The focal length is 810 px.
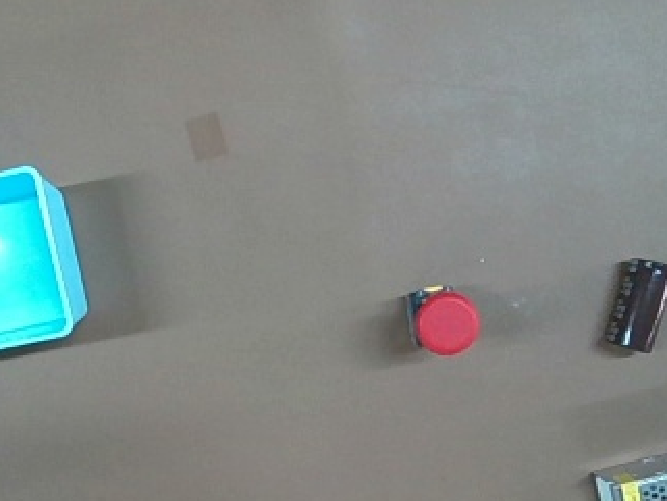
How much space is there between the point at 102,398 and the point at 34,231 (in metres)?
0.128

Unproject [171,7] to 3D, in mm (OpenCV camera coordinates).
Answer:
(-114, -168, 566)

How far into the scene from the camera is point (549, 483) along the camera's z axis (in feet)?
1.899

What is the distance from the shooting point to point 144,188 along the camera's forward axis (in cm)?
56.4

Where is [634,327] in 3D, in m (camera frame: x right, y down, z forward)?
(0.202, 0.053, 0.561)

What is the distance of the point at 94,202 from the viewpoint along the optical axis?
1.844 ft

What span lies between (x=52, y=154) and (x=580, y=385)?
1.336ft

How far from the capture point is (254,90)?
569 mm

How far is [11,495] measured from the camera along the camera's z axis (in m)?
0.557

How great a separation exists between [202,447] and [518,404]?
22.7cm

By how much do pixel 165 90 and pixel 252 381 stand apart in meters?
0.213

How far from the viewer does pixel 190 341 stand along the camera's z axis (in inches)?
22.24

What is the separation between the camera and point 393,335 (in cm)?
57.3

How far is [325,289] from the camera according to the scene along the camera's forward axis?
0.571 metres

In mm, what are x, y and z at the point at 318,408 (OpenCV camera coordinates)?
(-11, 113, 570)

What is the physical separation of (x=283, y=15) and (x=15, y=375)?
31.7 cm

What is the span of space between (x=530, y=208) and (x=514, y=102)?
74mm

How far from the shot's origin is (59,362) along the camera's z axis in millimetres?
560
